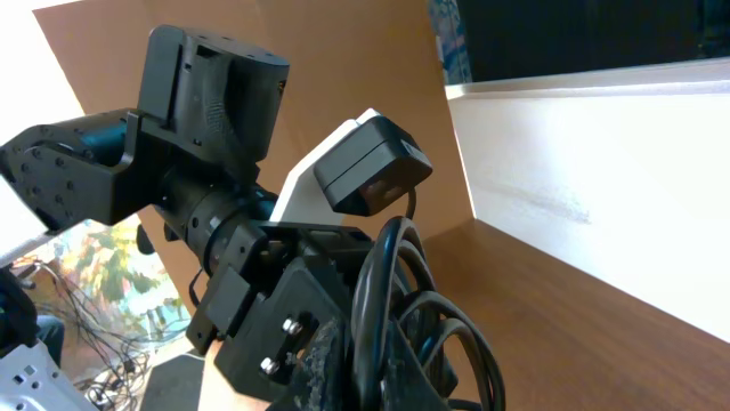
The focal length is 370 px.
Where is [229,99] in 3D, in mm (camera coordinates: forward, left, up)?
(191, 68, 54)

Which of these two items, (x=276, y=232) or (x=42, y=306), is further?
(x=42, y=306)

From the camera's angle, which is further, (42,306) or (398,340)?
(42,306)

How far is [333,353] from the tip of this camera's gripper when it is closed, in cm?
2.2

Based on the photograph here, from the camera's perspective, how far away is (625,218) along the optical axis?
617 mm

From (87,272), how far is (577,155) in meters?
2.772

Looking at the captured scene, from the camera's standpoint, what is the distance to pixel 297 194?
0.638 feet

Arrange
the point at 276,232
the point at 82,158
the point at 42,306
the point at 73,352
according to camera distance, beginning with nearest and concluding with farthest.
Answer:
the point at 276,232 < the point at 82,158 < the point at 42,306 < the point at 73,352

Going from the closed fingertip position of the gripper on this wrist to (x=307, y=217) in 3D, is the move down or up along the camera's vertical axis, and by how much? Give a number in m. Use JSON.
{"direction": "up", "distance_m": 0.027}

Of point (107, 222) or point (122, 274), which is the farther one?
point (122, 274)

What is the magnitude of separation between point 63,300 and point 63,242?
355 mm

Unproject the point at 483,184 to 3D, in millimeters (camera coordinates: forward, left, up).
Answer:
(1008, -329, 53)

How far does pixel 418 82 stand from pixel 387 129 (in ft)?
2.867

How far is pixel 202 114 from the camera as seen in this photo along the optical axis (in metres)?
0.190

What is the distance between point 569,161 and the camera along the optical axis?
68.8cm

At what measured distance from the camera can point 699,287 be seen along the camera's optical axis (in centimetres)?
53.8

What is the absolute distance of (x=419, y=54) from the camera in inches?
37.77

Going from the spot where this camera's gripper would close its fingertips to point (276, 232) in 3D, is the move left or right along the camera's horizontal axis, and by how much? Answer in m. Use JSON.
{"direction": "left", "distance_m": 0.039}

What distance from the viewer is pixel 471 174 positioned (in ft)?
3.440

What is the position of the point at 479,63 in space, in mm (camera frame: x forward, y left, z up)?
(1045, -333, 398)

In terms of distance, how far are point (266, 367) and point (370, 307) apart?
0.328 feet

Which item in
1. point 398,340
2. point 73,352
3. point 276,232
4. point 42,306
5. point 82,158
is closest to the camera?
point 398,340

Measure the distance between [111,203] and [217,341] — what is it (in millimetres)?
102

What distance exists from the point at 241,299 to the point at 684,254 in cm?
65.3

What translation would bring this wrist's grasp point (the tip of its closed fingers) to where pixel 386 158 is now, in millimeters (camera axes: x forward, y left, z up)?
(64, -10, 54)

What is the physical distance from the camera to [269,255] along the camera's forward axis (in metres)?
0.165

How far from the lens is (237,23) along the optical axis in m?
0.807
